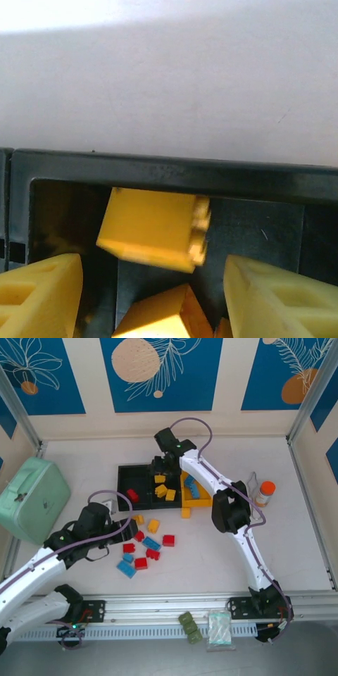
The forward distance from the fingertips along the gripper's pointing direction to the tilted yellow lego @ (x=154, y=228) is 0.017 m.
